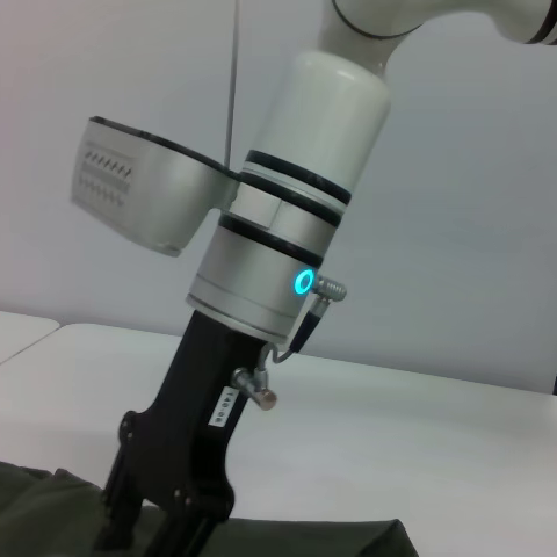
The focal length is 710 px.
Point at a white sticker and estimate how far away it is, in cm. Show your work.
Location: (226, 400)
Edges: (215, 426), (232, 388)
Size in pixels = sqrt((232 - 215)**2 + (426 - 388)**2) = 42 px
True size ~ 2.1 cm
Distance from the camera = focal length * true size / size in pixels = 710 * 2.1 / 42 = 35.5 cm
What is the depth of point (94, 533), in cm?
44.7
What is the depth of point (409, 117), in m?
0.743
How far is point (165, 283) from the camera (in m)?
0.833
